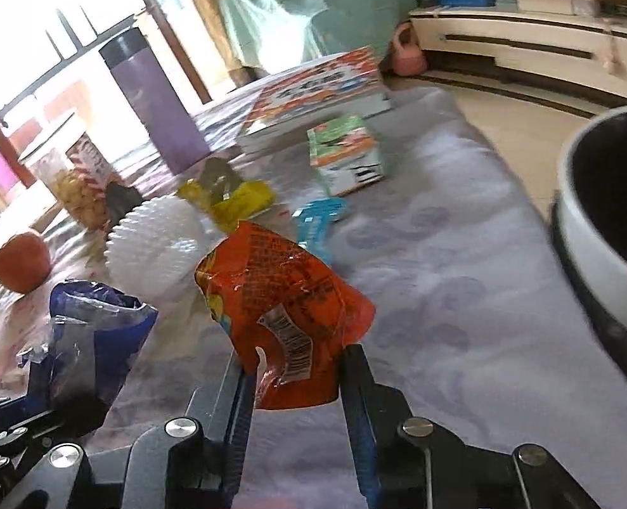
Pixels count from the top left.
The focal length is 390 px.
1. How far is the spot at (534, 324) from me, looking through this camera?
A. 4 cm
B. 14 cm
C. 7 cm
B
2. Give the depth of the spot at (243, 11) relative to the camera.
A. 359 cm
B. 169 cm
B
3. What's the depth of the spot at (145, 386) in this frame?
A. 57 cm
B. 29 cm
C. 41 cm
D. 21 cm
D
4. Measure how far the spot at (243, 272) and the spot at (243, 11) are from each other.
A. 499 cm
B. 319 cm
C. 204 cm
C
5. How far into the scene is the spot at (243, 272), counting from the camera?
A. 5 cm
B. 11 cm
C. 8 cm
B
6. Relative to the spot at (335, 481), how far back does the spot at (116, 316) sit?
A. 3 cm
B. 6 cm
A
7. How far from the camera would you say the spot at (408, 18) is?
A. 145 cm
B. 282 cm
A
